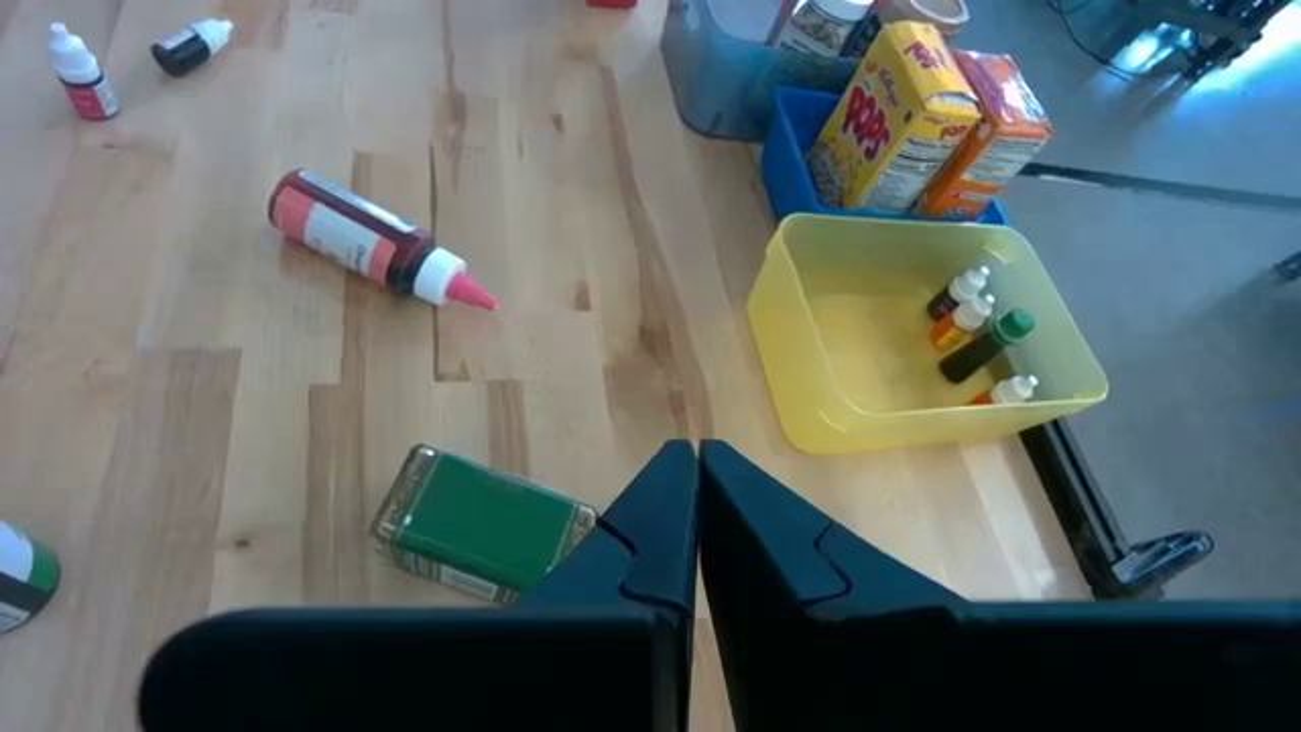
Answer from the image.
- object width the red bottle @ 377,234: 0.034 metres
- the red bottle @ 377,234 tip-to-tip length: 0.120 metres
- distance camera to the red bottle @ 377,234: 0.323 metres
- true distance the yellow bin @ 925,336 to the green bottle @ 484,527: 0.323 metres
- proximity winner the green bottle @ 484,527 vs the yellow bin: the green bottle
